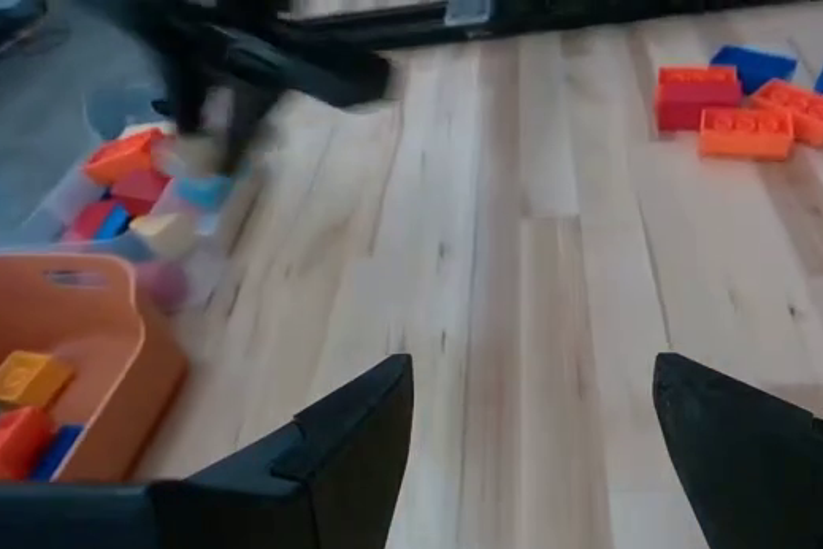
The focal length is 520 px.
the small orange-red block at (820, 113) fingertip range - 40.0 centimeters
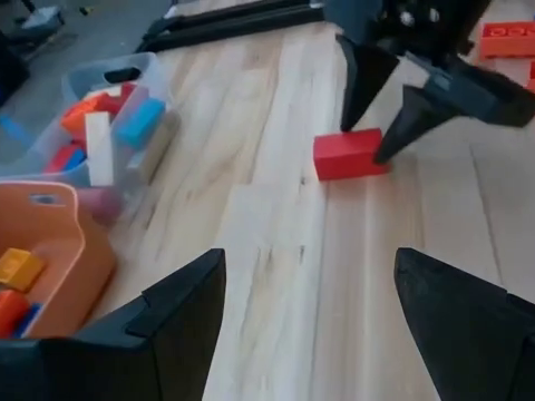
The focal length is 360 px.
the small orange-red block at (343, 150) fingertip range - 21.6 centimeters
